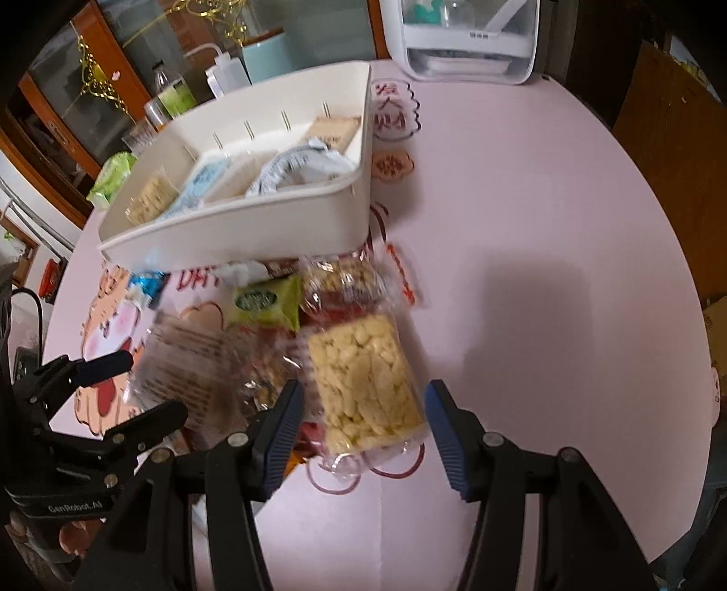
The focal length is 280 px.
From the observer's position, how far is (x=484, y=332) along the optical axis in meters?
0.187

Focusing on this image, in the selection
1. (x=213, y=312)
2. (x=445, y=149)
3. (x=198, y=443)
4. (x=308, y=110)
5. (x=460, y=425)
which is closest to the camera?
(x=460, y=425)

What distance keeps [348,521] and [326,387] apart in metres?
0.100

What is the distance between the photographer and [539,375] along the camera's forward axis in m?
0.169

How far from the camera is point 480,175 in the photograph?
240 millimetres

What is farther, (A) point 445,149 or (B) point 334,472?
(A) point 445,149

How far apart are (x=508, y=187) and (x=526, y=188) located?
0.022m

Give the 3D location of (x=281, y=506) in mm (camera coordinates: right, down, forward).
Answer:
(-61, 142, 161)

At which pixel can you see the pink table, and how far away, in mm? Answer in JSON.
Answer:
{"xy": [545, 273], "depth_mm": 195}

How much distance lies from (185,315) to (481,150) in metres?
0.361

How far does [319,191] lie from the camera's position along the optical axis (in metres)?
0.144

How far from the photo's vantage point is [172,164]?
293mm

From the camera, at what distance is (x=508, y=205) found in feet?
0.733

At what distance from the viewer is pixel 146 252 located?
0.667ft

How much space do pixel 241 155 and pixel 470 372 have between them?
31.8 centimetres

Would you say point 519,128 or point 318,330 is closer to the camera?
point 318,330

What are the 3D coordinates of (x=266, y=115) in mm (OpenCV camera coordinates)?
(-132, -266, 288)

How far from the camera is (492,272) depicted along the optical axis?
7.97 inches

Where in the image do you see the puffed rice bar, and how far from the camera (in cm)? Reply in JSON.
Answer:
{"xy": [364, 378], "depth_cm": 15.9}
